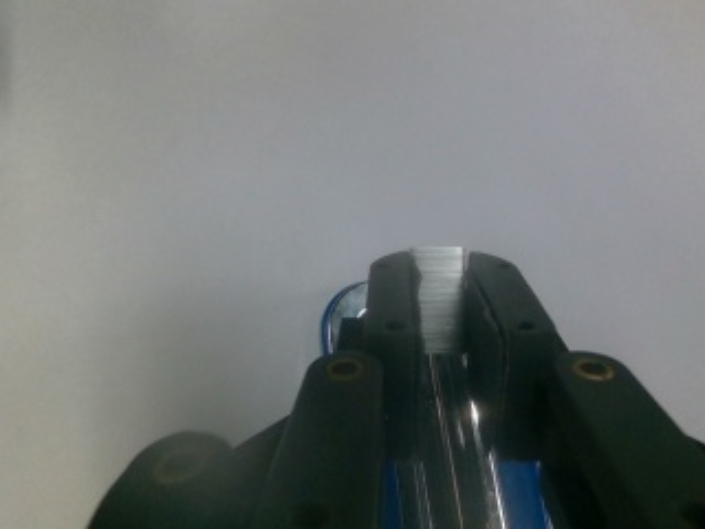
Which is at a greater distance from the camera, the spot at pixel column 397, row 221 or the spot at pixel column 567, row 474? The spot at pixel column 397, row 221.
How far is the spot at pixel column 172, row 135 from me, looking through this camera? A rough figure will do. Approx. 7 inches.
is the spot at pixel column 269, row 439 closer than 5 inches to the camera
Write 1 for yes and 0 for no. 1
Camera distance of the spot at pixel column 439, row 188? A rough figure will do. Approx. 7 inches.
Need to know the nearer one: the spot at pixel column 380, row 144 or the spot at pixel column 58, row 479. The spot at pixel column 58, row 479.
